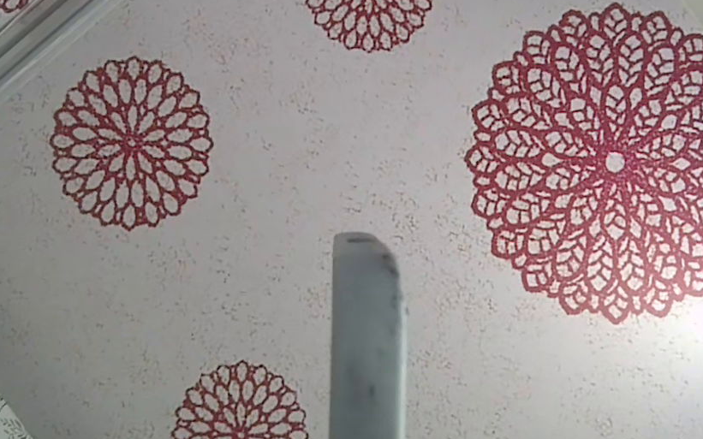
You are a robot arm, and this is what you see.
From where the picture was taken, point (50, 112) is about 745 mm away.
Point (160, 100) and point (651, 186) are 636 mm apart.
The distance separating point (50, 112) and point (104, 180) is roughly 106 mm.
